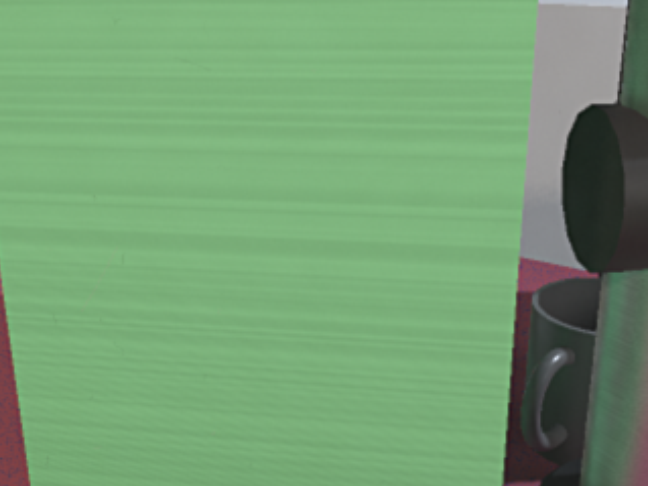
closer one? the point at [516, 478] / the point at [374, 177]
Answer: the point at [374, 177]
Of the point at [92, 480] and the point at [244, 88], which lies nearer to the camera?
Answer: the point at [244, 88]
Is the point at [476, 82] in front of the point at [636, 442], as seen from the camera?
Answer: yes
